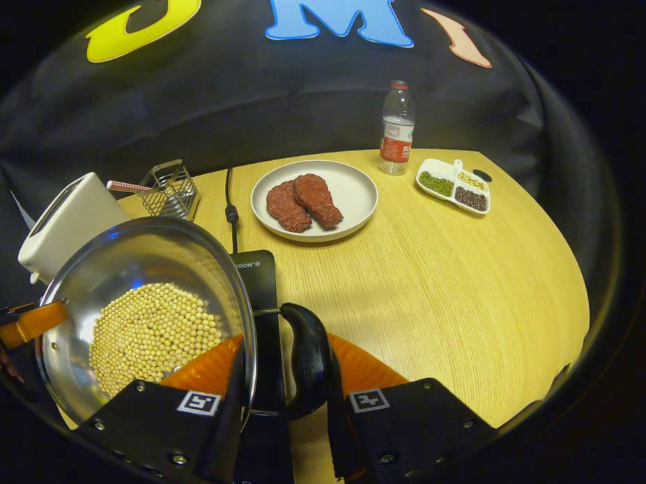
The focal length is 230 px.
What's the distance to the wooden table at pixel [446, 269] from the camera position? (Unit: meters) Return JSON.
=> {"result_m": 0.281}
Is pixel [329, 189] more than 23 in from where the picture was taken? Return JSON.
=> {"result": false}
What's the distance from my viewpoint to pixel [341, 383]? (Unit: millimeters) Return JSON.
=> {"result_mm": 80}
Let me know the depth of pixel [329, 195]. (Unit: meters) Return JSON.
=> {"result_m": 0.366}
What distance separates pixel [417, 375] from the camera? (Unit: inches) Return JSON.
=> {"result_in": 7.5}
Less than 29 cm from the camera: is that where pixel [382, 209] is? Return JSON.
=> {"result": false}
